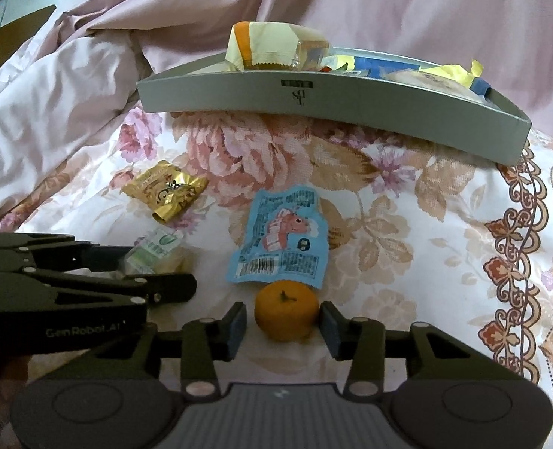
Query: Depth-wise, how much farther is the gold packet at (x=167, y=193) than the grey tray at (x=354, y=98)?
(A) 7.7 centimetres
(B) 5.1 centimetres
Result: A
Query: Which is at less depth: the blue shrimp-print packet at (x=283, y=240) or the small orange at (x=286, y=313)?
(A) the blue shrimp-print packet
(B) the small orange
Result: B
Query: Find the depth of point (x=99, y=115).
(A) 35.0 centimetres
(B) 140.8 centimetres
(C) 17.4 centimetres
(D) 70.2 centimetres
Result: A
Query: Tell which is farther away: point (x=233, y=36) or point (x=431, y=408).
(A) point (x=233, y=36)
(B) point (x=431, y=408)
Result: A
